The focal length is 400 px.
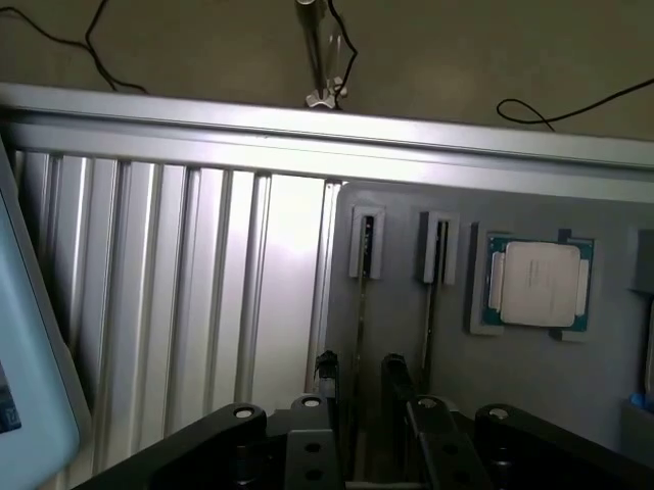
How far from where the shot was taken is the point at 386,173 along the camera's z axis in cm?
22.1

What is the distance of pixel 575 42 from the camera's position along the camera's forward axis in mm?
1080

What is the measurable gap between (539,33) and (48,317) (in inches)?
51.08

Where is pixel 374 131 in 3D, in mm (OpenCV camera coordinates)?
(27, -65, 221)

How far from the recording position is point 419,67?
1085 millimetres

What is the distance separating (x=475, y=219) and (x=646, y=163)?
0.327ft

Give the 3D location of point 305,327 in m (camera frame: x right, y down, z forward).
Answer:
(-0.012, 0.043, 0.226)

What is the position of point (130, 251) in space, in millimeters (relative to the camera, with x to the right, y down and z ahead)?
(-111, 1, 227)

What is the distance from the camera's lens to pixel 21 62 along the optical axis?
1.119 m

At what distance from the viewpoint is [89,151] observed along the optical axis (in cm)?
22.5

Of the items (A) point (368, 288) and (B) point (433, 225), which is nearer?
(B) point (433, 225)

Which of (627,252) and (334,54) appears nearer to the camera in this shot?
(627,252)

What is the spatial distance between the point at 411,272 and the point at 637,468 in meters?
0.143

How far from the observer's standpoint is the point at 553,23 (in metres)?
1.080

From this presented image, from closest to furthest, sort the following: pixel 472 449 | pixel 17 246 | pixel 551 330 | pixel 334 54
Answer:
pixel 472 449 → pixel 17 246 → pixel 551 330 → pixel 334 54

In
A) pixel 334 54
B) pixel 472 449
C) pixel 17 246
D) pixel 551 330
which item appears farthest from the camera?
pixel 334 54

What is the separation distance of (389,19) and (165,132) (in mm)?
1054

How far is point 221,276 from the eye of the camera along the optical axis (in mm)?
227

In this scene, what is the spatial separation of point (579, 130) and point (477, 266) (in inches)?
44.21

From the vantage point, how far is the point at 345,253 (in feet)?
0.713

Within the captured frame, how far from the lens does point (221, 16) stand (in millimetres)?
1100

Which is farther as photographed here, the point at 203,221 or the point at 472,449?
the point at 203,221

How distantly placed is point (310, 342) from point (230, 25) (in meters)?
1.131
